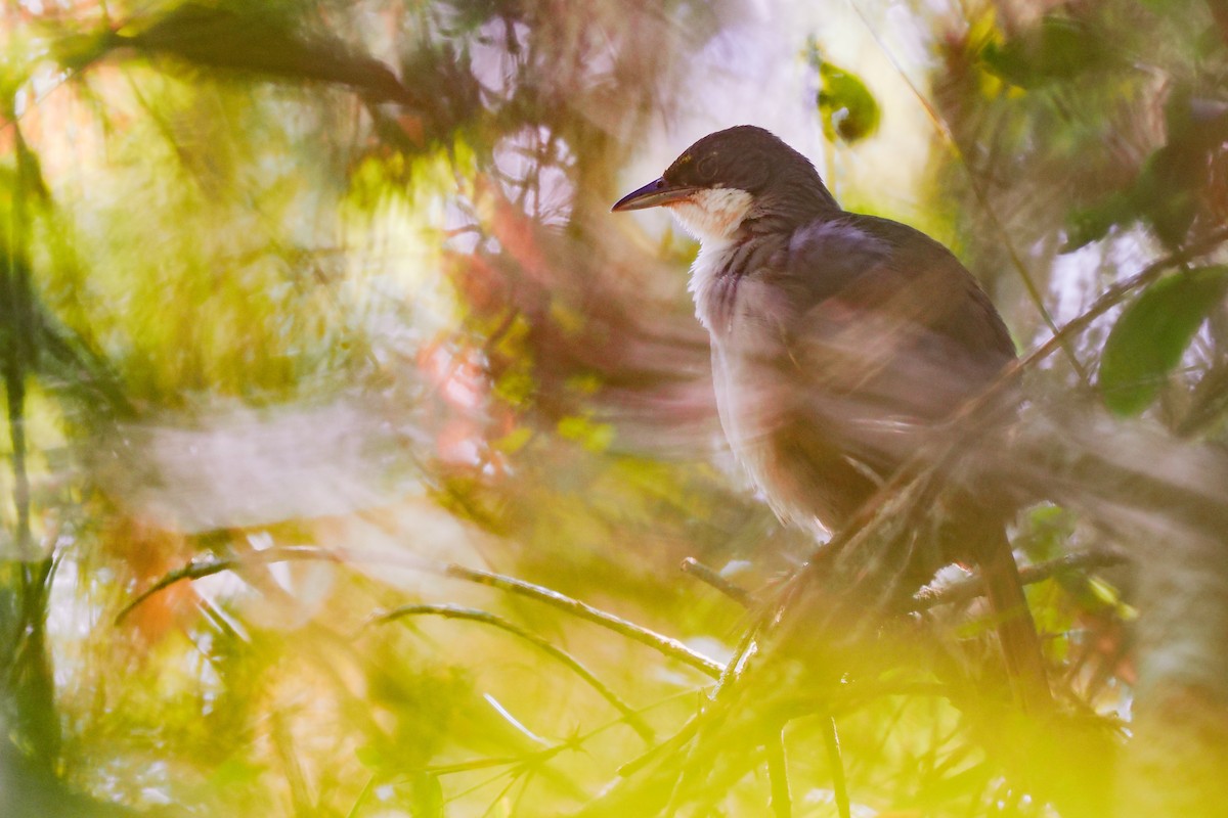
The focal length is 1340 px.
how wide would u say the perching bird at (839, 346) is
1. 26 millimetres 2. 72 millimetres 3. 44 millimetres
2

